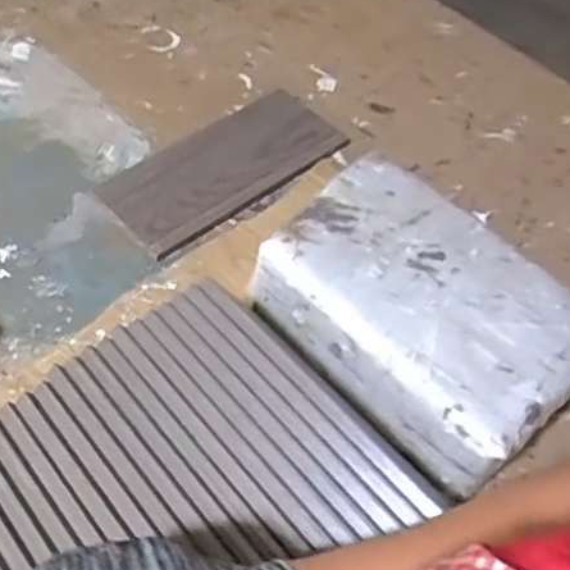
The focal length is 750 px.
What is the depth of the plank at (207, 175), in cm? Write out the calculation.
Opposite edges: (124, 225), (313, 111)
True size ≈ 25.5 cm
Size in pixels = √((313 − 124)² + (225 − 111)²) = 221 px
Depth = focal length × true size ÷ size in pixels = 750 × 25.5 ÷ 221 = 86.5 cm
